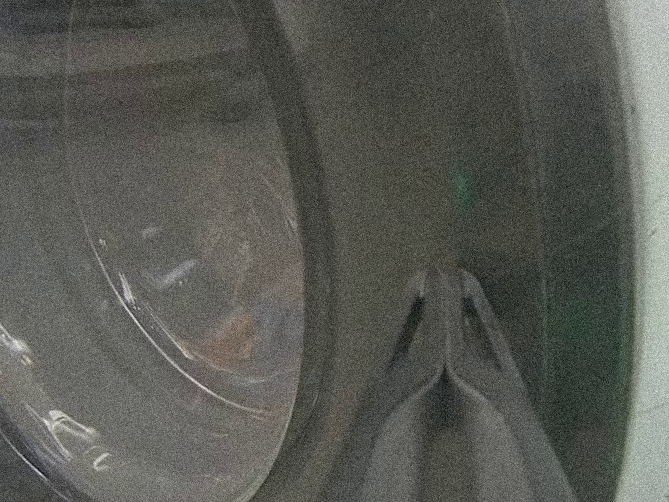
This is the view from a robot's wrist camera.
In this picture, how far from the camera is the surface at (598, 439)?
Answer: Close to 9.5 cm.
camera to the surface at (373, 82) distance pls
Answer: 10.0 cm, roughly.
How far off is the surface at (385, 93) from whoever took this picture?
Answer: Around 9.9 cm.
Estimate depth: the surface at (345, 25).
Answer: Depth: 9.9 cm.
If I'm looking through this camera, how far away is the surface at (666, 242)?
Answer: It's about 8.4 cm away.
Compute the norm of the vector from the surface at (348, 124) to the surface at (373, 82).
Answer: That's roughly 1.1 cm.
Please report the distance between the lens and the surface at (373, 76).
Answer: 9.9 cm, roughly.
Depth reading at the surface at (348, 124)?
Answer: Its depth is about 10.7 cm.
